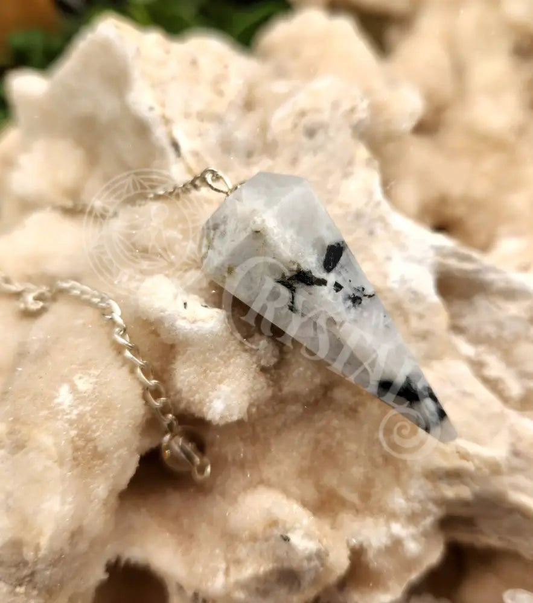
Can you estimate how far the chain end bead @ (185,455) is from the gemstone pendulum @ (314,290)? Answer in inches. Tell me briefly.

1.0 inches or so.

Can you estimate how far point (207,77) is from point (10,366)? Answer in inches. Tell me briefly.

2.0 inches or so.

Can you estimate how far point (471,325) is from point (495,14)? Answer in inches. Tell me briefly.

2.4 inches or so.

How much more depth does point (207,77) have than the gemstone pendulum @ (314,290)? Answer in inches. Answer in a sentence.

That's about 0.9 inches.

